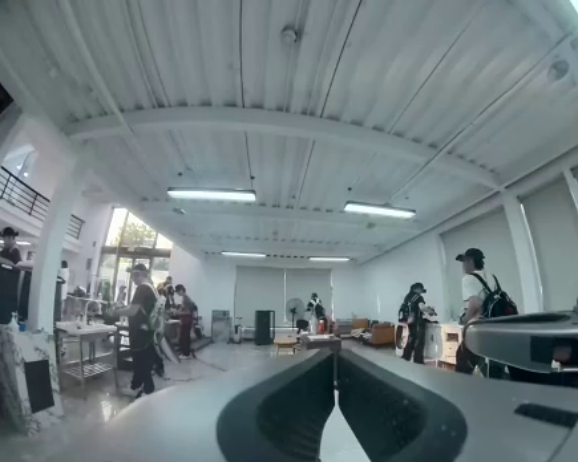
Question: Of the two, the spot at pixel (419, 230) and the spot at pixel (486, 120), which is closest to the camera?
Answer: spot at pixel (486, 120)

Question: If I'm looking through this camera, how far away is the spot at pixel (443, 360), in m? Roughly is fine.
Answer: 2.3

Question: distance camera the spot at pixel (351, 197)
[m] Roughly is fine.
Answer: 3.2

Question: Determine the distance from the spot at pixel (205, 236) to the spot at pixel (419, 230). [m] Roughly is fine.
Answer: 5.1

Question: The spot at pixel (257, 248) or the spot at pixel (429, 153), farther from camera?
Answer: spot at pixel (257, 248)

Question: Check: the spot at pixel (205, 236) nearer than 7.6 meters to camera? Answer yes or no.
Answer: yes

